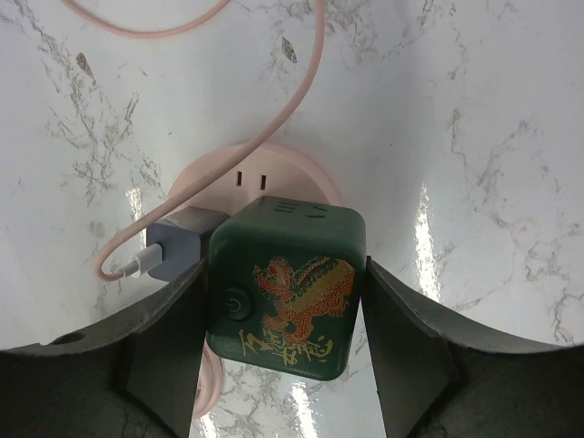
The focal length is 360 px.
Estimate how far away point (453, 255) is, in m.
0.196
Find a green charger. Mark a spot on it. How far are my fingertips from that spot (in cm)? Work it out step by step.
Where the fingertips would meet: pixel (285, 269), depth ≈ 14.9 cm
Green charger: pixel (288, 257), depth ≈ 12.2 cm
Forward = object depth - fingertip depth = 12.2 - 14.9 = -2.7 cm
Right of the fingertips ≈ 0.1 cm
Down from the fingertips ≈ -0.8 cm
Straight-line distance = sqrt(forward^2 + right^2 + down^2) = sqrt((-2.7)^2 + 0.1^2 + (-0.8)^2) = 2.8 cm
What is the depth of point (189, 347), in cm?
11.3
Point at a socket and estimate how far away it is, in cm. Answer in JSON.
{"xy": [276, 171], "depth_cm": 17.6}
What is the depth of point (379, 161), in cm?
19.1
